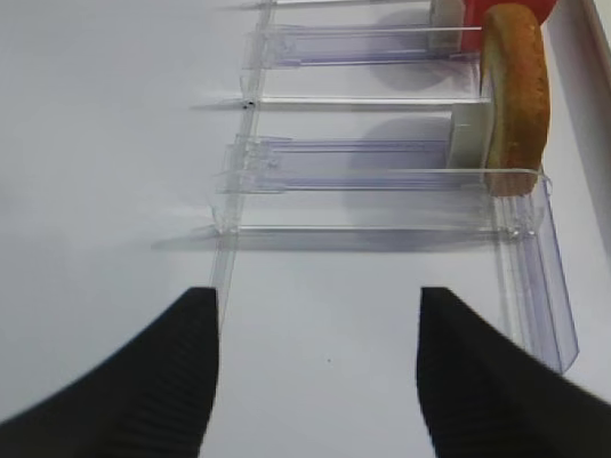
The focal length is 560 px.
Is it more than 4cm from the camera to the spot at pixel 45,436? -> Yes.
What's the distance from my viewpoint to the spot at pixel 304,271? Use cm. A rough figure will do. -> 31cm.
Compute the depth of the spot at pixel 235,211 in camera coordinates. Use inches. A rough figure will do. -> 13in.
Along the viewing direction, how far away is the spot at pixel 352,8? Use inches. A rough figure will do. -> 17in.
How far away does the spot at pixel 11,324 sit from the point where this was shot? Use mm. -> 313mm.
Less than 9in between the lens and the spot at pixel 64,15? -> No.
